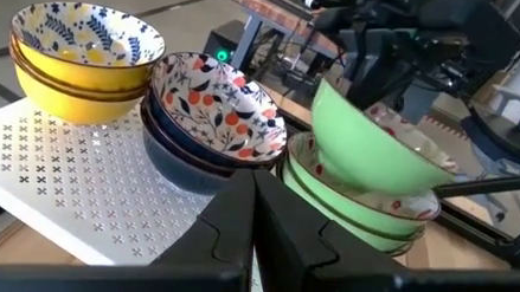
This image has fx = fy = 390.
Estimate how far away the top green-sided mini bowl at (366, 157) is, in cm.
28.3
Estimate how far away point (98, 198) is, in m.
0.286
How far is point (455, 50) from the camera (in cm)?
28.9
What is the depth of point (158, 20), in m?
3.294
